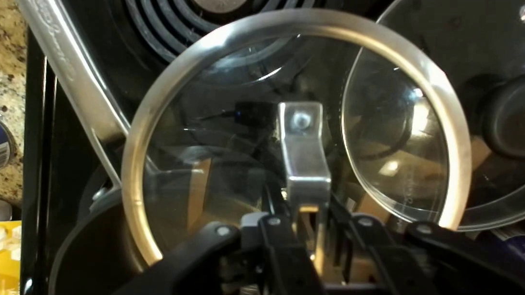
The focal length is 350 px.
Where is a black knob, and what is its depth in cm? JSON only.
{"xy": [510, 115], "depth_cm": 21.1}
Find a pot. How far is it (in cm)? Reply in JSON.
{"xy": [88, 269], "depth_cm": 26.1}
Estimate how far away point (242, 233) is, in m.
0.129
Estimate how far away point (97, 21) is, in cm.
28.5
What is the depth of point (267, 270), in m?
0.105
